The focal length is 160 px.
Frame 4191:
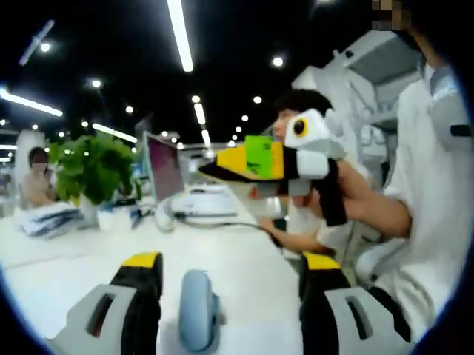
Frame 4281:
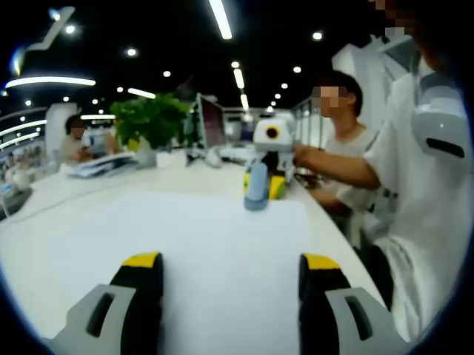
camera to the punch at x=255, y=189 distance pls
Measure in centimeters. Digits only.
20
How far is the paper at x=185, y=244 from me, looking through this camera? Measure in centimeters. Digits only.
14
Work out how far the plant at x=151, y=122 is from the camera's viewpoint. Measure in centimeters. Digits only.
41
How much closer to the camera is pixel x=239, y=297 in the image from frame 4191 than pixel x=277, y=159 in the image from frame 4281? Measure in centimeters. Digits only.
18
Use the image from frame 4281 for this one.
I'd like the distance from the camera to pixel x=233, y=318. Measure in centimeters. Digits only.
7
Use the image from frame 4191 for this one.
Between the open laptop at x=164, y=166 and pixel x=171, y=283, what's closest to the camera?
pixel x=171, y=283
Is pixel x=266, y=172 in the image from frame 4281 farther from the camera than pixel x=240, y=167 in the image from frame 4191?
yes
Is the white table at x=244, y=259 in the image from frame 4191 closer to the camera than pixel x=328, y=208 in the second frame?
yes
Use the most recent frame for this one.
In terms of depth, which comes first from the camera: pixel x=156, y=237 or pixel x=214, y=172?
pixel x=156, y=237
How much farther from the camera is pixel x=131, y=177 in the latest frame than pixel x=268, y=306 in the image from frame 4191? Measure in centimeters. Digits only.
24
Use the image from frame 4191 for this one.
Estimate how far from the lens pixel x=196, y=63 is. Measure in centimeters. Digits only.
226
